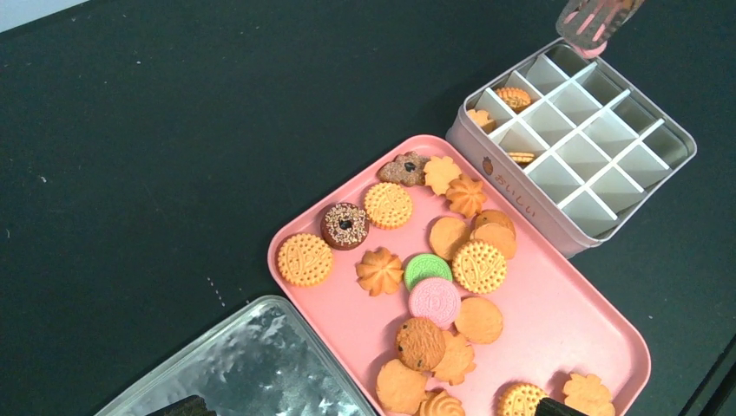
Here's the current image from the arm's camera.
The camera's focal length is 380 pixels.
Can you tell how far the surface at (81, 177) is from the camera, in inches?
About 14 in.
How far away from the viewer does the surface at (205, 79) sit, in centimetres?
Roughly 41 cm from the viewpoint.
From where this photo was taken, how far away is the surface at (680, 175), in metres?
Its depth is about 0.42 m.
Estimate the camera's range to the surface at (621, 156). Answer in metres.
Its depth is about 0.36 m.
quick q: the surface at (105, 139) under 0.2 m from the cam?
no
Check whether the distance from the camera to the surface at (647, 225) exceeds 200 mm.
yes
